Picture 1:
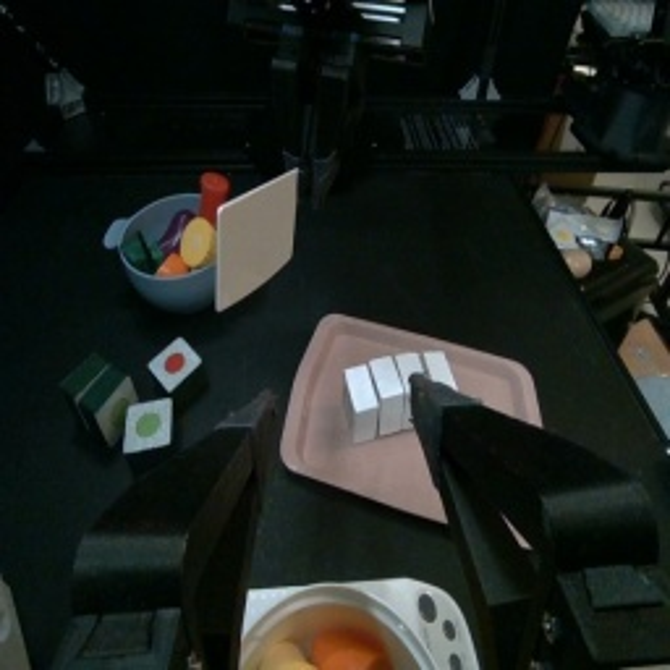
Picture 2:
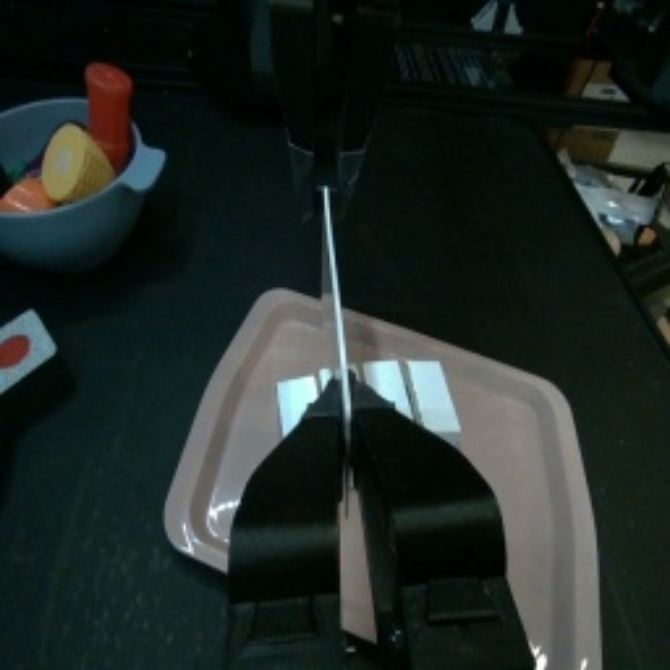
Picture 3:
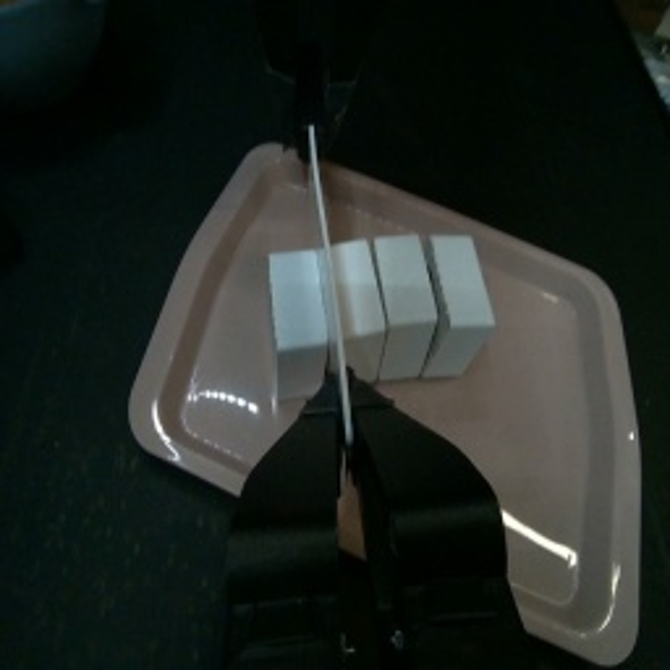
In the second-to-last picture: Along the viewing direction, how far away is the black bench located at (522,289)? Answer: Approximately 34.5 centimetres.
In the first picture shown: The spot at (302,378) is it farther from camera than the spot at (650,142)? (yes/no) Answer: No
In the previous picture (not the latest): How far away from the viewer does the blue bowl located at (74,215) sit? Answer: Around 27.3 centimetres.
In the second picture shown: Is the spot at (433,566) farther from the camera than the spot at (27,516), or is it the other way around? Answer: It's the spot at (27,516).
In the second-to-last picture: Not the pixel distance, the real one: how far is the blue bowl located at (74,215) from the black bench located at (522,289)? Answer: Looks like 34.6 centimetres.
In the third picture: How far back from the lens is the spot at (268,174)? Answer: The depth is 24.2 centimetres.
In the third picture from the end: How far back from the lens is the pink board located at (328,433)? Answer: 37.5 centimetres.
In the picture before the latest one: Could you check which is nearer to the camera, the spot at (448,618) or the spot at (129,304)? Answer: The spot at (448,618) is closer.
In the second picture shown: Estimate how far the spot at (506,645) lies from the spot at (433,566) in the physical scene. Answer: Roughly 1.4 centimetres in a straight line.
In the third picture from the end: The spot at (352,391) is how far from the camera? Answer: About 35.1 centimetres from the camera.
